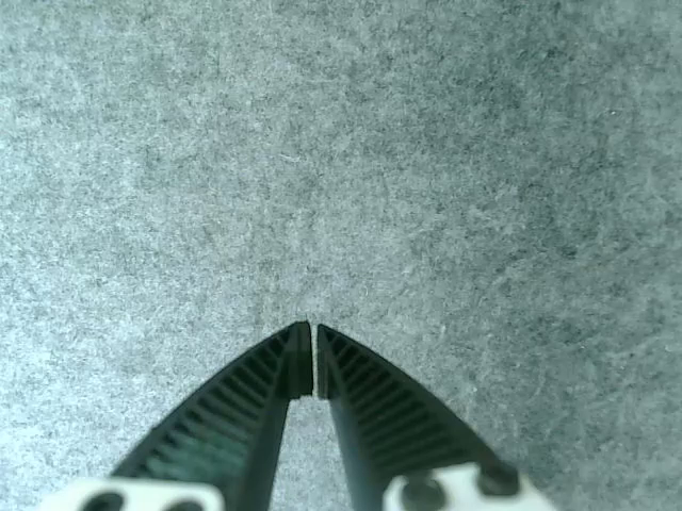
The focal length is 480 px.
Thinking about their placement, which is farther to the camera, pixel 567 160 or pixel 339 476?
pixel 339 476

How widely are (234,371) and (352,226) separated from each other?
0.13 meters

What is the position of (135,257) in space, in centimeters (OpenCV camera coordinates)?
(-9.7, 0.0, 23.0)

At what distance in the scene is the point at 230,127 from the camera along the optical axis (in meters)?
0.21

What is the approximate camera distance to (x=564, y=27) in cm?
20.6

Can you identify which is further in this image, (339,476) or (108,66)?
(339,476)

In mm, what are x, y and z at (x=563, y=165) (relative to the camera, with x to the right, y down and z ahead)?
(101, -41, 219)

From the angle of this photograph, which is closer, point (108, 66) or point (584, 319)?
point (108, 66)

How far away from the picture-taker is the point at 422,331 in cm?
23.7

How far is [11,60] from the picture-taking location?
21.0cm

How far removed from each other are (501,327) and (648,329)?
0.236ft

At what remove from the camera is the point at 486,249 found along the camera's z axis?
22.8cm

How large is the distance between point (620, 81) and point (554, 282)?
9.3 centimetres

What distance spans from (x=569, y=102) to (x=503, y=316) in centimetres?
10.2

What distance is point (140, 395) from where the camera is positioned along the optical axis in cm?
24.7

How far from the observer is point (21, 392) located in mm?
247

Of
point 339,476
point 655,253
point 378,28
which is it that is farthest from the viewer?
point 339,476

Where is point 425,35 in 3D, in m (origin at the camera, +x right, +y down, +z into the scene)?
(0.037, -0.095, 0.207)

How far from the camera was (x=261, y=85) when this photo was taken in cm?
21.1

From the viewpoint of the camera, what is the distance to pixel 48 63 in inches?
8.29

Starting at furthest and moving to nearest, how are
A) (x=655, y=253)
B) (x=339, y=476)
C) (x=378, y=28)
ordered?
(x=339, y=476) → (x=655, y=253) → (x=378, y=28)

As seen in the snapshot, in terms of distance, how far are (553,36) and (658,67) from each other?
0.05 meters

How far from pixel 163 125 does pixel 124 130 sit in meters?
0.02
